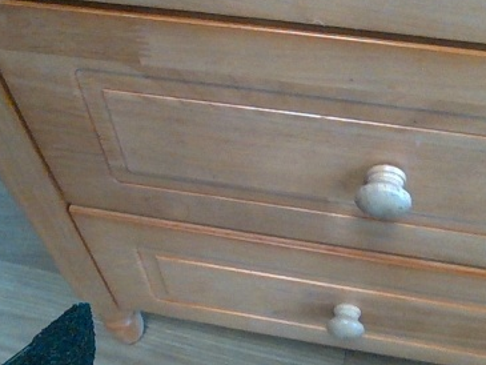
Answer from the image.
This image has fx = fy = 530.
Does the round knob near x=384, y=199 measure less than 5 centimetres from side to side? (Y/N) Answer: Y.
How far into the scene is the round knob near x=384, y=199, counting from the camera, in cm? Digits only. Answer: 23.5
